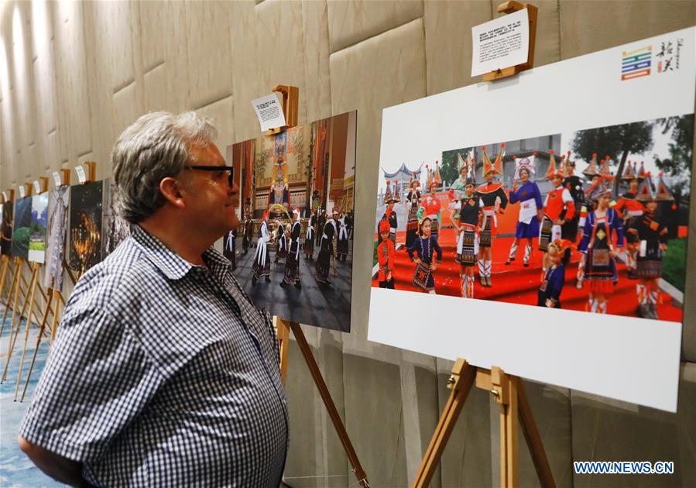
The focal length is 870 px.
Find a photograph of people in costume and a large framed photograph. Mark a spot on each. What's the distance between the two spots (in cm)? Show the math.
Photograph of people in costume: at (544, 220), depth ≈ 218.8 cm
Large framed photograph: at (297, 221), depth ≈ 300.3 cm
Difference across the image ≈ 66.6 cm
Depth difference = 300.3 - 218.8 = 81.5 cm
Straight-line distance = √(difference across the image² + depth difference²) = √(66.6² + 81.5²) = 105.3 cm
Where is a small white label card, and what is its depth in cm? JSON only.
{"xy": [500, 42], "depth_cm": 228.3}
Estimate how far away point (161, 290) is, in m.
2.088
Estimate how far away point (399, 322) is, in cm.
250.7
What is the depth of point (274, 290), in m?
3.062
